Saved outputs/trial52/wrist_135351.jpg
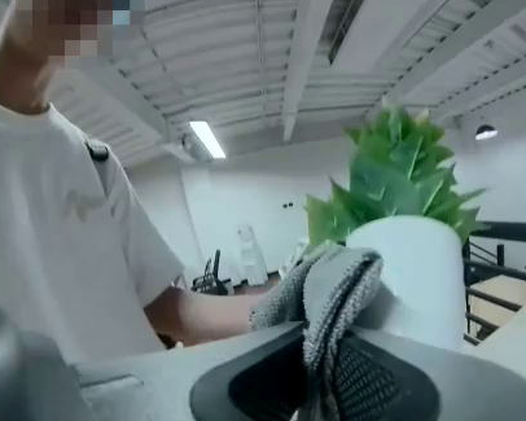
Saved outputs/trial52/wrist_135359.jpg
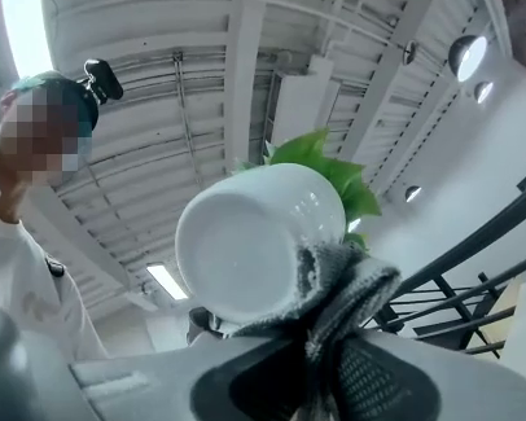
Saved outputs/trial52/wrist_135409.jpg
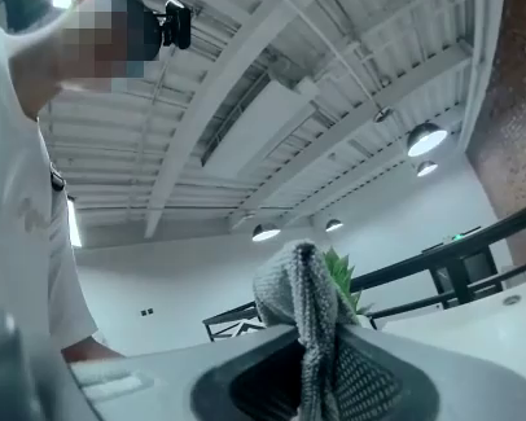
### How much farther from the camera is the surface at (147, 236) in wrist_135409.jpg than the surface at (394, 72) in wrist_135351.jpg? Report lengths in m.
1.39 metres.

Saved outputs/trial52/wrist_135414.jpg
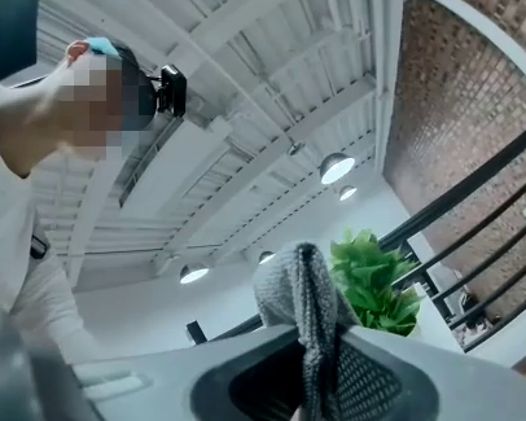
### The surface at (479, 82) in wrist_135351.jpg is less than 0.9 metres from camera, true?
No.

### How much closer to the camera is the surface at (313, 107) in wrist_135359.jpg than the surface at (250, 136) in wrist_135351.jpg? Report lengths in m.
2.15 metres.

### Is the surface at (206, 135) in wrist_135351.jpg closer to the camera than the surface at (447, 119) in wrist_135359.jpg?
Yes.

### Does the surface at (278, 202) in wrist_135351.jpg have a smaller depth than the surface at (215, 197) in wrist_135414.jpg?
No.

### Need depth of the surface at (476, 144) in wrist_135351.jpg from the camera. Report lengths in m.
~3.13 metres.

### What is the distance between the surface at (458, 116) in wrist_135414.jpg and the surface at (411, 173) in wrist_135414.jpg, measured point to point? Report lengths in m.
~2.26 metres.

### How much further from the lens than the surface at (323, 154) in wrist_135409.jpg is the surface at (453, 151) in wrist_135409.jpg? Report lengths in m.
~0.63 metres.

